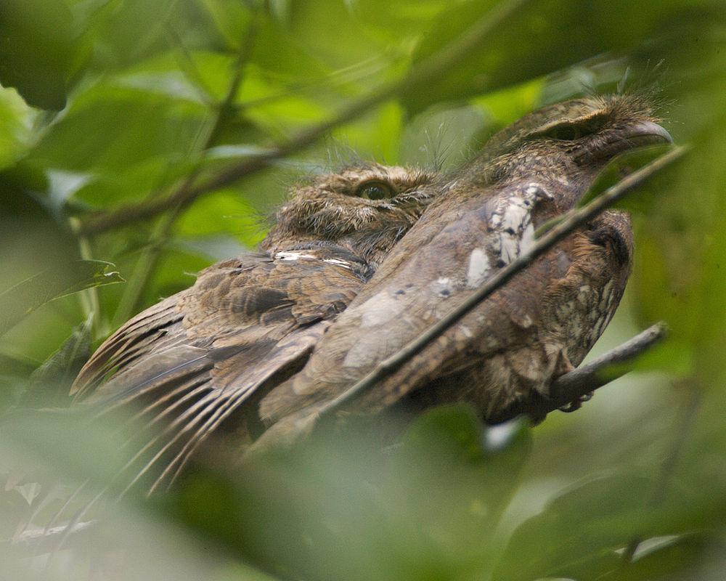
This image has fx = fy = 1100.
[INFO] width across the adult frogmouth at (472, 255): 4 in
